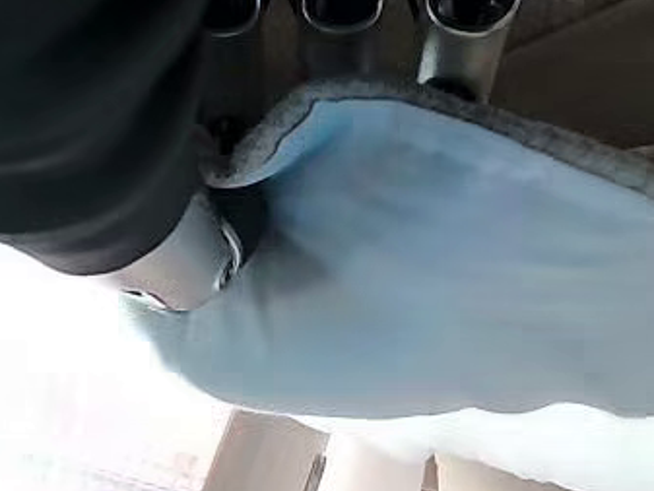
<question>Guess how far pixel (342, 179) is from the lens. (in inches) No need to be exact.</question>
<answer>5</answer>
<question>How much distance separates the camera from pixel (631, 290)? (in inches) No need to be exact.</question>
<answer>5</answer>
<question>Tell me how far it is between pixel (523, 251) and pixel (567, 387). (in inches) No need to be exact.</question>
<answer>2</answer>
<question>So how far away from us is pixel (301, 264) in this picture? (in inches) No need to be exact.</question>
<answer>5</answer>
